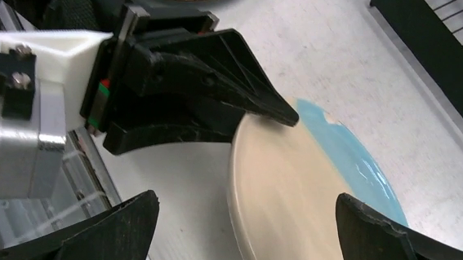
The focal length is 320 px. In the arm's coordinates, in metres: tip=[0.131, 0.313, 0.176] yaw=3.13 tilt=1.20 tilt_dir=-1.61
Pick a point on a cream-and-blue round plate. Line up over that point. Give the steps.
Cream-and-blue round plate: pixel (290, 172)
Where the gripper would land: (244, 209)
Error right in the image ≈ 0.031 m
Error up in the image ≈ 0.032 m
Image right, in the arm's axes = (cos(yaw), sin(yaw)) = (cos(3.13), sin(3.13)) = (-1.000, 0.012)
Image up, in the arm's axes = (-sin(yaw), cos(yaw)) = (-0.012, -1.000)
Move = error right · image right + error up · image up = 0.031 · (-1.000, 0.012) + 0.032 · (-0.012, -1.000) = (-0.031, -0.032) m
New position = tip + move = (0.131, 0.313) + (-0.031, -0.032) = (0.100, 0.281) m
Distance to move = √((-0.031)² + (-0.032)²) = 0.045 m
Lined up before moving (within 0.02 m)? 0.045 ≥ 0.02, so no
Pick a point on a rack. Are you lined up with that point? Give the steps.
Rack: pixel (453, 13)
Where the gripper would land: (244, 209)
Error right in the image ≈ 0.249 m
Error up in the image ≈ 0.263 m
Image right, in the arm's axes = (cos(yaw), sin(yaw)) = (cos(3.13), sin(3.13)) = (-1.000, 0.012)
Image up, in the arm's axes = (-sin(yaw), cos(yaw)) = (-0.012, -1.000)
Move = error right · image right + error up · image up = 0.249 · (-1.000, 0.012) + 0.263 · (-0.012, -1.000) = (-0.252, -0.260) m
New position = tip + move = (0.131, 0.313) + (-0.252, -0.260) = (-0.121, 0.053) m
Distance to move = √((-0.252)² + (-0.260)²) = 0.362 m
Lined up (within 0.02 m)? 0.362 ≥ 0.02, so no
